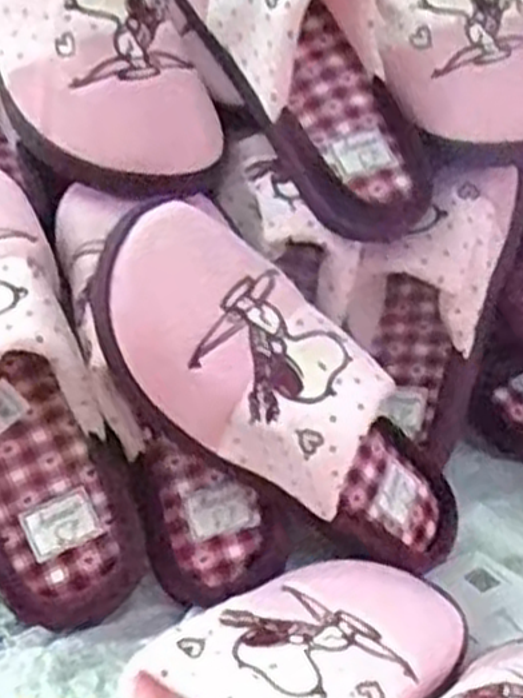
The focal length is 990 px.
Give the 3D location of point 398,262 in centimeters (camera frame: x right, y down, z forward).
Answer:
(7.8, -4.9, 56.1)

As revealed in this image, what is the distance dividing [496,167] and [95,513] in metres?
0.302

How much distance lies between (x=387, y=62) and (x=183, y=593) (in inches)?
12.36

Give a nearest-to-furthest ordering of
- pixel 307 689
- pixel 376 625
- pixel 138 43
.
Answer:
pixel 307 689, pixel 376 625, pixel 138 43

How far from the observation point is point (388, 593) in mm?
461

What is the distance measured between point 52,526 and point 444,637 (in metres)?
0.197

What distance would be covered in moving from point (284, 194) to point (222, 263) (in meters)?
0.109

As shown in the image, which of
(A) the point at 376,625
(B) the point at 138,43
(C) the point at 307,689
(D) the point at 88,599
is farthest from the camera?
(B) the point at 138,43

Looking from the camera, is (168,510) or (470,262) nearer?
(168,510)

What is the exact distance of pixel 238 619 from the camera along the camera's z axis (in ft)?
1.410

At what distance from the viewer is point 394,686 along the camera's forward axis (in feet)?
1.337

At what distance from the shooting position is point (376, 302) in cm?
61.1

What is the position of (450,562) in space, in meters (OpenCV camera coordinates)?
(0.104, 0.118, 0.537)

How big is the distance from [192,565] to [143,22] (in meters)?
0.299

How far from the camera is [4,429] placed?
0.498 metres

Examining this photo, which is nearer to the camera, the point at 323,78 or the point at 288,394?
the point at 288,394

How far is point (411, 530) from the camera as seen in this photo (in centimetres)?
53.0

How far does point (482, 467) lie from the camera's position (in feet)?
2.024

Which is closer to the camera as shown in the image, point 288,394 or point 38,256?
point 288,394

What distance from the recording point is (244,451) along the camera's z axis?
47.3 centimetres

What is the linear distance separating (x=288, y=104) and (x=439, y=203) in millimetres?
101

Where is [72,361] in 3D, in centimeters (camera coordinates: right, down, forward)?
(-8.9, 0.6, 47.4)

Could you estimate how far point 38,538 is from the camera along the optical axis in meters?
0.487
